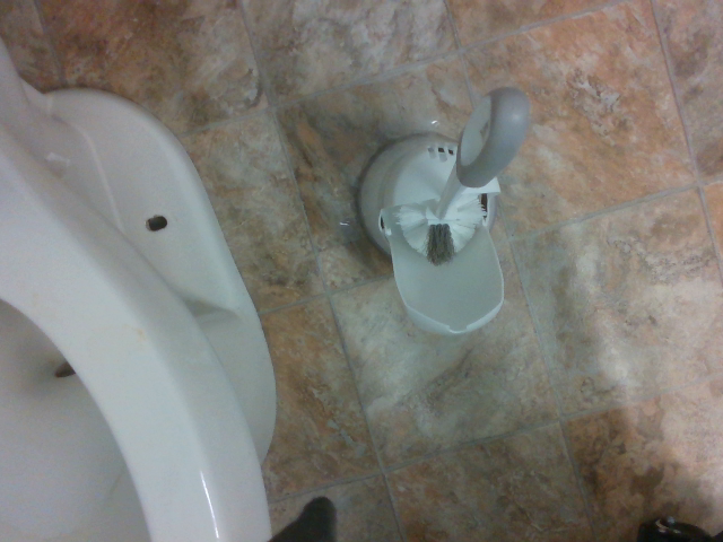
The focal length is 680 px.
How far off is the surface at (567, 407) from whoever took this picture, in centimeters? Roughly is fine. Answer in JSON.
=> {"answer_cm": 73}
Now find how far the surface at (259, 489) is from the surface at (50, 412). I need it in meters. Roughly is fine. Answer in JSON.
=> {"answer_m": 0.27}
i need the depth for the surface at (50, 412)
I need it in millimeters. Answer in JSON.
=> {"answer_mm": 578}
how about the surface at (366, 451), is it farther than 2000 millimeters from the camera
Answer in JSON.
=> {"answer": false}
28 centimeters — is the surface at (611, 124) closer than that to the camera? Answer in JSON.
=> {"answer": false}
